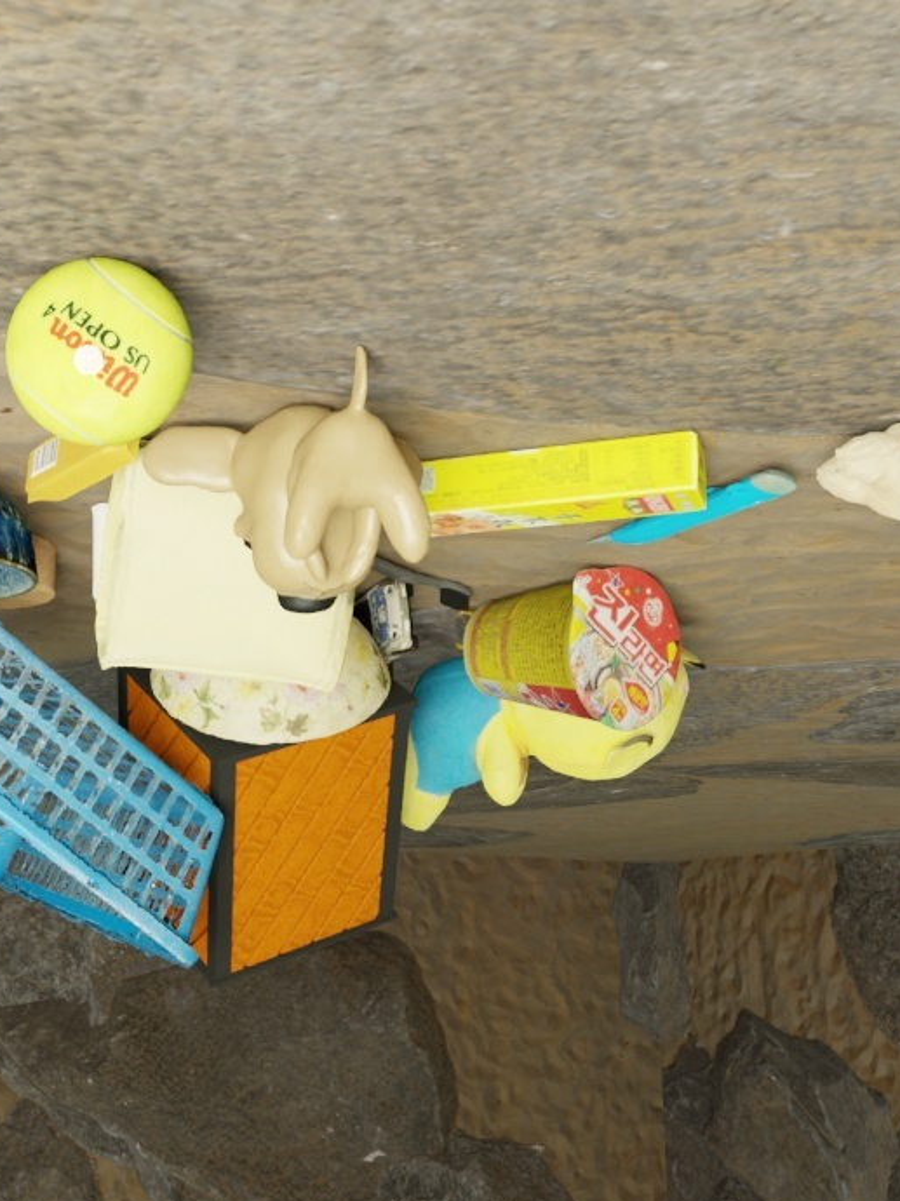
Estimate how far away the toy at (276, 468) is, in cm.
68.2
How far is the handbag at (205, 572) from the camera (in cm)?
76.7
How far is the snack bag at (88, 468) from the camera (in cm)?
73.6
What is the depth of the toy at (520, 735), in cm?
111.9
